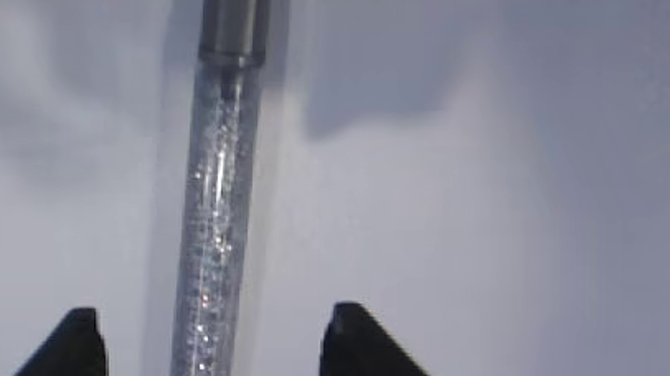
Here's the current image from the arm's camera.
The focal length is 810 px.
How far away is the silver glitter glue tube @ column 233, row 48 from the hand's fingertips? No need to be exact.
The fingertips are 6 cm from the silver glitter glue tube @ column 233, row 48.
